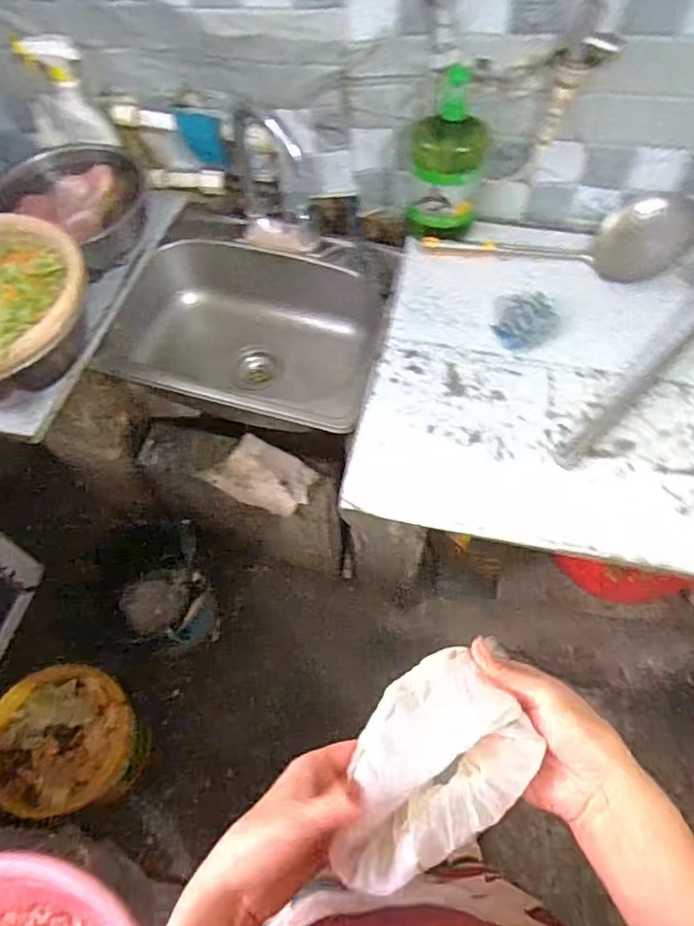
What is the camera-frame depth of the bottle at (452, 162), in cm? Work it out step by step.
Edge pixels: (455, 63), (443, 239)
Real size parallel to the image plane ≈ 28.5 cm
Size in pixels = √((455 − 443)² + (239 − 63)²) = 176 px
Focal length ≈ 600 px
Distance from the camera = focal length × real size / size in pixels = 600 × 28.5 / 176 = 97.2 cm
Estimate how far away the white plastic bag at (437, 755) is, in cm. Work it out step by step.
Edge pixels: (331, 873), (516, 700)
Real size parallel to the image plane ≈ 17.4 cm
Size in pixels = √((516 − 331)² + (873 − 700)²) = 253 px
Distance from the camera = focal length × real size / size in pixels = 600 × 17.4 / 253 = 41.3 cm
